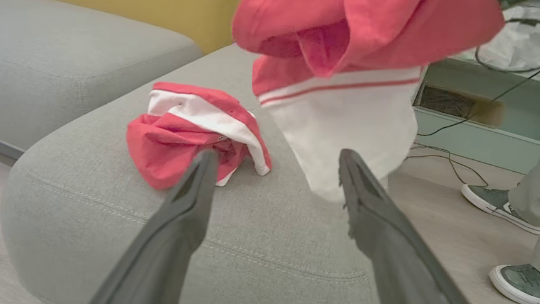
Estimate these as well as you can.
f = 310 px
[request] Tell me how far into the scene the dangling red-and-white soft garment seen at x=362, y=0 sits, measured from the camera. (in centimetres)
[reply] 15.0
[request] Compute the depth of the grey-green upholstered seat seen at x=275, y=257 in camera coordinates. (in centimetres)
[reply] 36.9
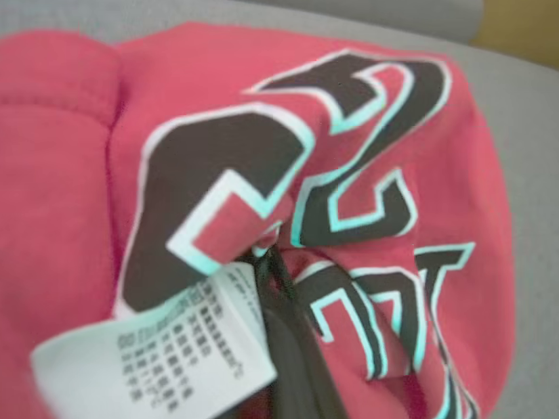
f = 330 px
[request] Tell me how far into the scene the point at x=540, y=166 sits, measured from the camera. (in centimetres)
[reply] 43.3
[request] Compute the depth of the point at x=465, y=27 in camera coordinates. (in centimetres)
[reply] 63.2
